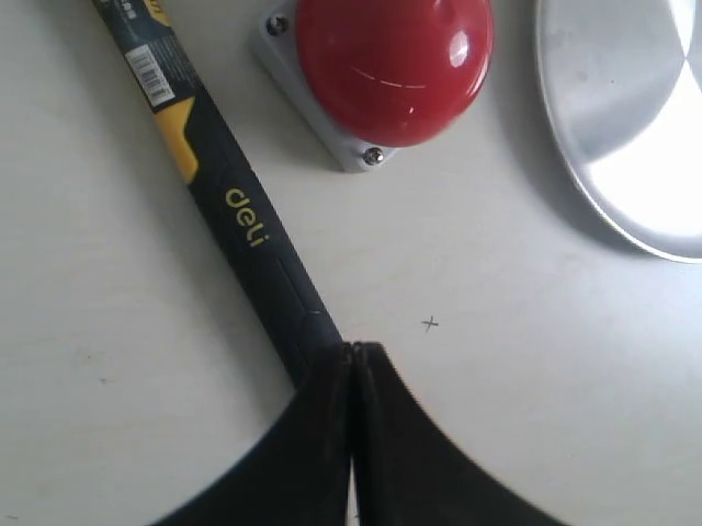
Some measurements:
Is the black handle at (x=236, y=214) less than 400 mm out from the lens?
yes
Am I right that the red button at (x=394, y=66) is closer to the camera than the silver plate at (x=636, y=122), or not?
yes
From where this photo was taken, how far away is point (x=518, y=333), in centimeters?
I'd estimate 31.3 cm.
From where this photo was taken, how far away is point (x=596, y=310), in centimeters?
33.2 cm, roughly.
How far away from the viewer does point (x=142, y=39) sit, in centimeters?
Somewhere near 22.1 cm.
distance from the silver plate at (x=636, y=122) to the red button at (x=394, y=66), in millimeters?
Approximately 201 mm.
